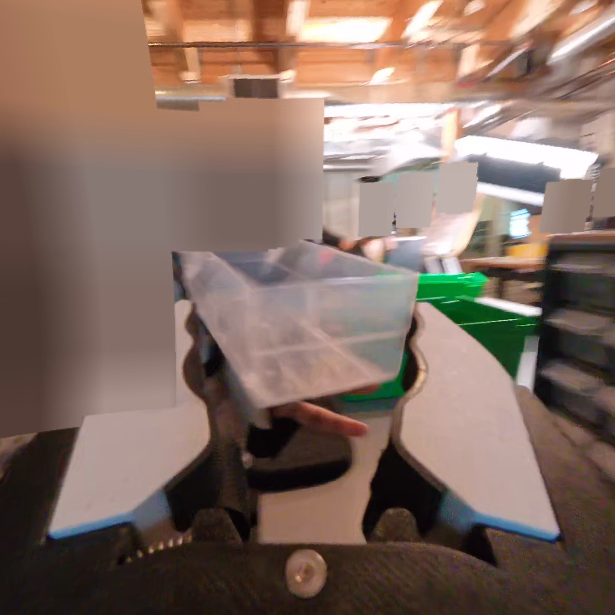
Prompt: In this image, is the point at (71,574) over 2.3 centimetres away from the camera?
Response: Yes

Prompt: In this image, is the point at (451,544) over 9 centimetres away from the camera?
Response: No

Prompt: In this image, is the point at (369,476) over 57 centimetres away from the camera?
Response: No

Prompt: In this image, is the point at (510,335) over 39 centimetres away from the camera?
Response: Yes

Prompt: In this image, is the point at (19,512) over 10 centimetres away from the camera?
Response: No

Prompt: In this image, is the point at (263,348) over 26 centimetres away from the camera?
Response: No

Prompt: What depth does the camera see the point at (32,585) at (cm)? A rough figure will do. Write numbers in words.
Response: Five centimetres

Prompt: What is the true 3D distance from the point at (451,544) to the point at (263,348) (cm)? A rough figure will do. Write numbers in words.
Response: Seven centimetres

